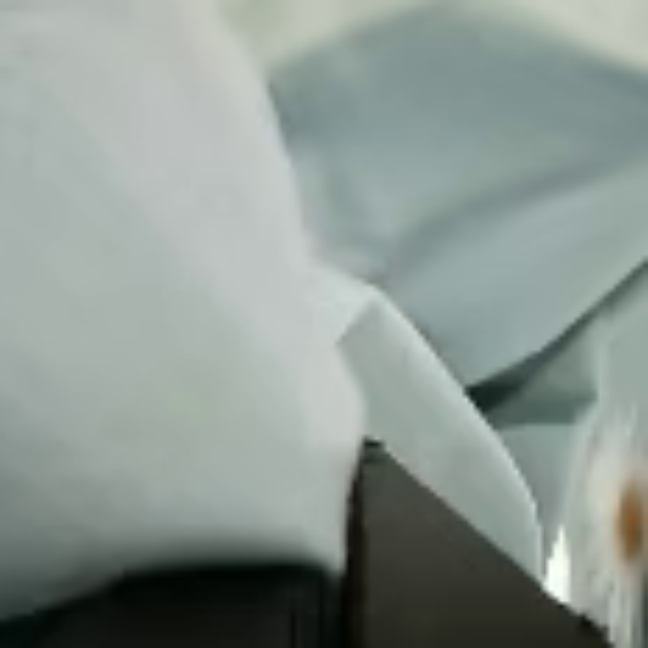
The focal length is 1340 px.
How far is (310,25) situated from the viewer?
19.65 inches

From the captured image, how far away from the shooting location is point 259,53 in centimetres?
47.3

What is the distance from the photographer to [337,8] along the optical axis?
515 mm

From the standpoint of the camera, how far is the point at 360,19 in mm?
524
